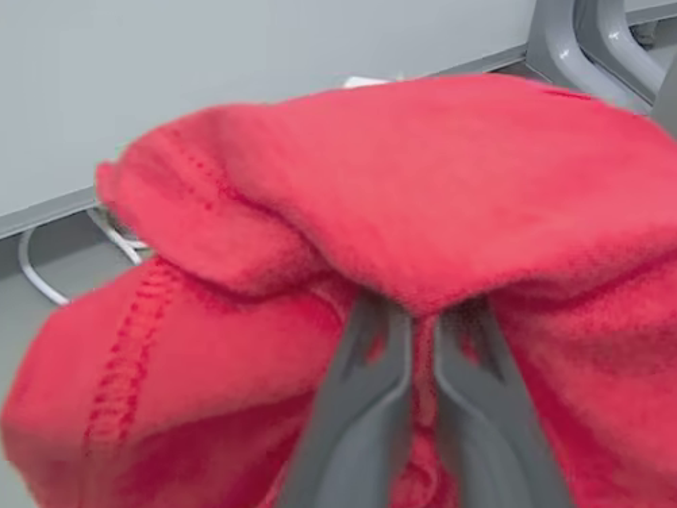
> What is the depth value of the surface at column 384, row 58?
It's about 600 mm away.
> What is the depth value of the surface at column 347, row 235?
It's about 93 mm away.
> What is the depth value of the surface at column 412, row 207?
It's about 96 mm away.
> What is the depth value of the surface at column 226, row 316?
It's about 108 mm away.
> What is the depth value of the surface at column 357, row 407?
It's about 74 mm away.
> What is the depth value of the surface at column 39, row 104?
It's about 487 mm away.
